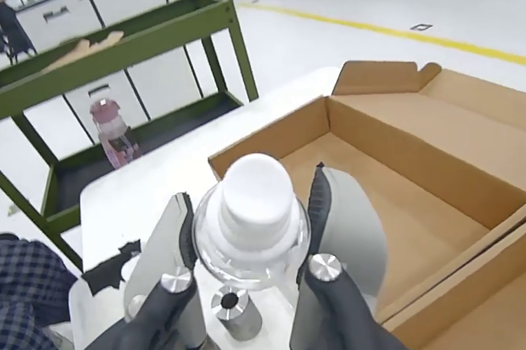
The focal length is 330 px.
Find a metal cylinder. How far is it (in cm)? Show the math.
Pixel: (234, 308)
Opposite edges: (222, 287), (251, 338)
Span in pixels = √((251 − 222)² + (338 − 287)²) = 59 px
True span ≈ 6.0 cm
Distance from the camera = focal length × true span ÷ span in pixels = 330 × 6.0 ÷ 59 = 33.6 cm
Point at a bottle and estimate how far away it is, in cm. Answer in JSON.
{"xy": [249, 222], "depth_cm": 9.0}
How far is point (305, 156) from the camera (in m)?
0.516
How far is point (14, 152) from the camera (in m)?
2.604
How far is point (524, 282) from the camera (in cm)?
28.9
